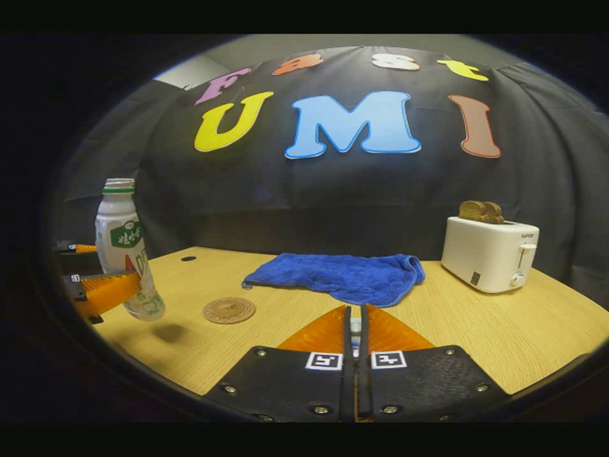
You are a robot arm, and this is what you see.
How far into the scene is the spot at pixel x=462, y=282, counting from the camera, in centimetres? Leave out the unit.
28.3
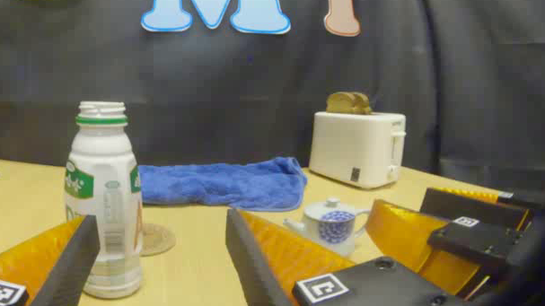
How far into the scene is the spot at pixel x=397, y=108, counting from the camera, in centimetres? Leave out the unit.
90.3
